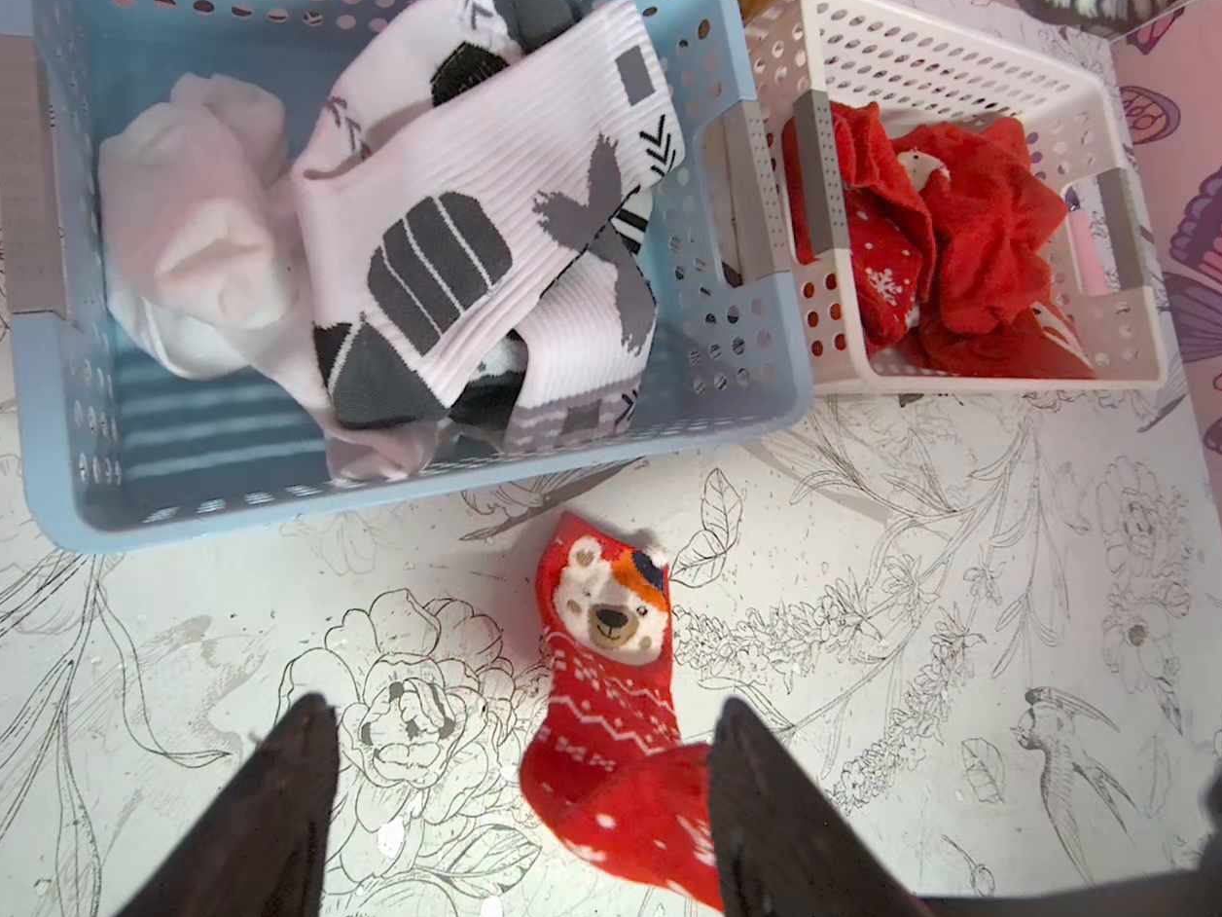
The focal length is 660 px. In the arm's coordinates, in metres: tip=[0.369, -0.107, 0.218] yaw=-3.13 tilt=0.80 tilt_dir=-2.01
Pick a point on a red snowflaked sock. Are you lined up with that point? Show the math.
Red snowflaked sock: at (600, 591)
Spot straight below the gripper: (327, 603)
Gap right in the picture ≈ 0.117 m
Gap up in the picture ≈ 0.003 m
Picture right, in the arm's axes = (cos(yaw), sin(yaw)) = (cos(-3.13), sin(-3.13)) = (-1.000, -0.012)
Picture up, in the arm's axes = (-sin(yaw), cos(yaw)) = (0.012, -1.000)
Move = gap right × picture right + gap up × picture up = 0.117 × (-1.000, -0.012) + 0.003 × (0.012, -1.000) = (-0.117, -0.004) m
Goal = tip + move = (0.369, -0.107) + (-0.117, -0.004) = (0.252, -0.111) m
Distance to move = √((-0.117)² + (-0.004)²) = 0.117 m
Lined up (within 0.02 m)? 0.117 ≥ 0.02, so no
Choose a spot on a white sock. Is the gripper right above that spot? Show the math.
White sock: at (445, 226)
Spot straight below the gripper: (327, 603)
Gap right in the picture ≈ 0.023 m
Gap up in the picture ≈ 0.131 m
Picture right, in the arm's axes = (cos(yaw), sin(yaw)) = (cos(-3.13), sin(-3.13)) = (-1.000, -0.012)
Picture up, in the arm's axes = (-sin(yaw), cos(yaw)) = (0.012, -1.000)
Move = gap right × picture right + gap up × picture up = 0.023 × (-1.000, -0.012) + 0.131 × (0.012, -1.000) = (-0.021, -0.131) m
Goal = tip + move = (0.369, -0.107) + (-0.021, -0.131) = (0.348, -0.238) m
Distance to move = √((-0.021)² + (-0.131)²) = 0.133 m
Lined up (within 0.02 m)? 0.133 ≥ 0.02, so no
